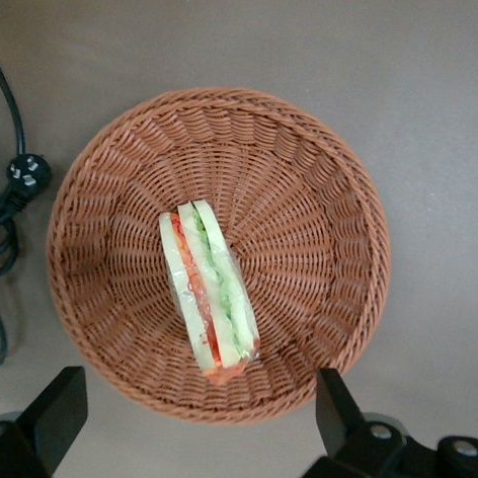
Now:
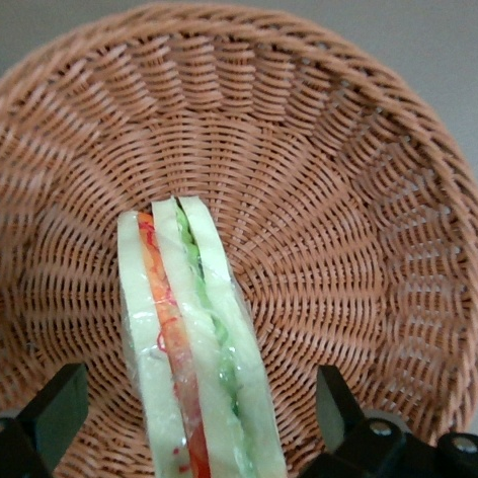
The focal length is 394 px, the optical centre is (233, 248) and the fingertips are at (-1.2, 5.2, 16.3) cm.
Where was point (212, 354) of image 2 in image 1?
[216, 290]
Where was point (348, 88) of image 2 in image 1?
[286, 127]
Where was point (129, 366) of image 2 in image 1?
[174, 303]
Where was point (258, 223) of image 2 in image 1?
[244, 211]
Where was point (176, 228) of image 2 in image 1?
[193, 221]
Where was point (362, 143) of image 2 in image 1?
[302, 155]
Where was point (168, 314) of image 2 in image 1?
[192, 271]
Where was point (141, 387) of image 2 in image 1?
[182, 309]
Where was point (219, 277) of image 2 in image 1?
[219, 249]
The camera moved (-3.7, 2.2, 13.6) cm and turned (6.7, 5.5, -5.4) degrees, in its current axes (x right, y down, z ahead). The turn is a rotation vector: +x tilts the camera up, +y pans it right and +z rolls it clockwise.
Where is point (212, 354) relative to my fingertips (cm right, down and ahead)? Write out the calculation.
In image 1: (216, 290)
Lens distortion: small
Without the rotation = (216, 290) rotated by (-6.7, -5.5, 5.4) degrees = (171, 334)
Disparity in x = 171 - 212 = -41 px
Pixels from centre = 171 - 233 = -62 px
Depth = (focal length * move right - pixels from centre * move ahead) / disparity = (394 * (-3.7) - (-62) * 13.6) / (-41) = (-1457.8 - (-843.2)) / (-41) = -614.6 / (-41) = 15.0 cm
Right of the camera = (x - centre x) * depth / focal length = (212 - 233) * 15.0 / 394 = -0.8 cm
Down from the camera = (y - centre y) * depth / focal length = (354 - 248) * 15.0 / 394 = 4.0 cm
Offset = (right, down, depth) - fingertips = (-0.8, 4.0, 15.0) - (-1.2, 5.2, 16.3) = (0.4, -1.2, -1.3) cm
Between the fingers? maybe
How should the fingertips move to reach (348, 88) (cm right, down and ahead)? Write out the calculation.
In image 1: (286, 127)
Lens distortion: small
Without the rotation = (286, 127) rotated by (-6.7, -5.5, 5.4) degrees = (256, 180)
Disparity in x = 256 - 348 = -92 px
Pixels from centre = 256 - 233 = 23 px
Depth = (focal length * move right - pixels from centre * move ahead) / disparity = (394 * (-3.7) - 23 * 13.6) / (-92) = (-1457.8 - 312.8) / (-92) = -1770.6 / (-92) = 19.2 cm
Right of the camera = (x - centre x) * depth / focal length = (348 - 233) * 19.2 / 394 = 5.6 cm
Down from the camera = (y - centre y) * depth / focal length = (88 - 248) * 19.2 / 394 = -7.8 cm
Offset = (right, down, depth) - fingertips = (5.6, -7.8, 19.2) - (-1.2, 5.2, 16.3) = (6.8, -13.0, 2.9) cm
Between the fingers? no
